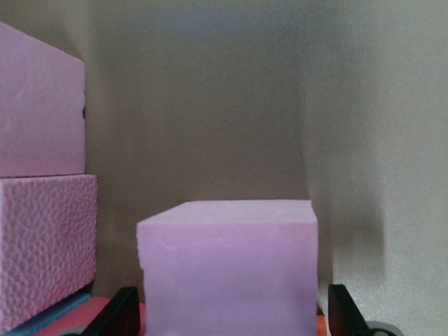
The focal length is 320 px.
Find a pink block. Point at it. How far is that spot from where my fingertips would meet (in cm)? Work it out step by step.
Where the fingertips would meet: at (234, 290), depth: about 16.4 cm
Pink block: at (229, 281), depth: about 10.9 cm
Ahead = object depth - fingertip depth = 10.9 - 16.4 = -5.5 cm
Right of the fingertips: about 0.2 cm
Down from the fingertips: about -2.3 cm
Straight-line distance = sqrt(ahead^2 + right^2 + down^2) = sqrt((-5.5)^2 + 0.2^2 + (-2.3)^2) = 6.0 cm
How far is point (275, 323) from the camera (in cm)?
10.8
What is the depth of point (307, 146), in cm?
16.3
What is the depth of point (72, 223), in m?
0.160
